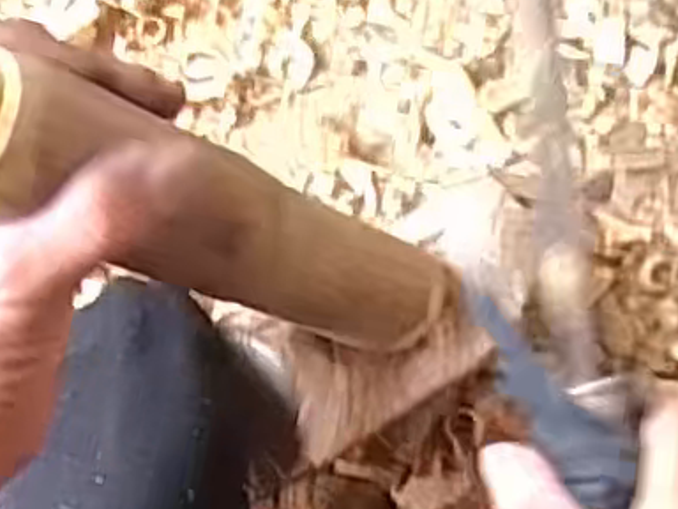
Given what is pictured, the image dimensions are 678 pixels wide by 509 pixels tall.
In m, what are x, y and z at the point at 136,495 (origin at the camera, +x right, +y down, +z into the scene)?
(-0.077, 0.091, 0.425)

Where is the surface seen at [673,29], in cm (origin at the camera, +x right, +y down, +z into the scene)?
(15.7, -10.8, 56.8)

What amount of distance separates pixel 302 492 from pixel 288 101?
181mm

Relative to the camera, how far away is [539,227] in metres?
0.546

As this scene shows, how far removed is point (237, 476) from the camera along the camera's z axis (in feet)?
1.442

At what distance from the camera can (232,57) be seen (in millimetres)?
539

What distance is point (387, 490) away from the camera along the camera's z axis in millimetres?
519

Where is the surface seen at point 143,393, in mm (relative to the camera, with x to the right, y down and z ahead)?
(-76, 54, 436)

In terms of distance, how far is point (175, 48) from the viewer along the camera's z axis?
0.535 metres

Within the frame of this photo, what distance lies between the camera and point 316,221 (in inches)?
16.46

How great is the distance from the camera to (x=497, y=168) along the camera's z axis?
1.800 ft

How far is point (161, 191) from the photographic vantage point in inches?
13.08

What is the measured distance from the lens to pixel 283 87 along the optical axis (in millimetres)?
542
